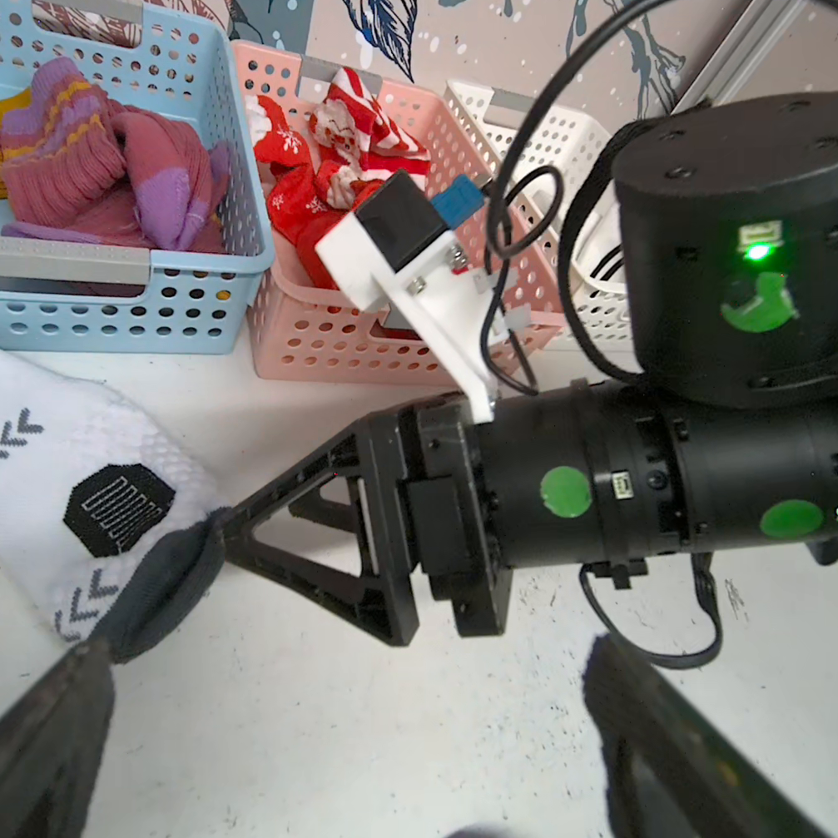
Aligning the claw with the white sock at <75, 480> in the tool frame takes 5.0 inches left and 3.5 inches down.
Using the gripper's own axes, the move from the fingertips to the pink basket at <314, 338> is 0.6 inches left, 2.3 inches down and 9.2 inches forward.
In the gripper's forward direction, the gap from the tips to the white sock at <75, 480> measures 5.9 inches.
